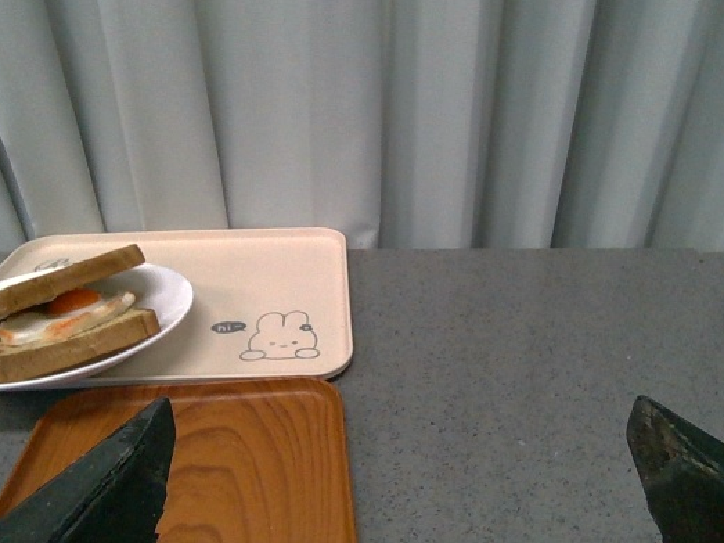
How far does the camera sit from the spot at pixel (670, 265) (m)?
0.617
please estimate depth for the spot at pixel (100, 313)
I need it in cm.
43.3
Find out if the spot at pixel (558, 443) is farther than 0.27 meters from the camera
Yes.
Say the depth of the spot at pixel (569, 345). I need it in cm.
48.9
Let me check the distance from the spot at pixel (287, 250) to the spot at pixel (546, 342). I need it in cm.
29.7
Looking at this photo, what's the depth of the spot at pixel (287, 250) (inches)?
24.8
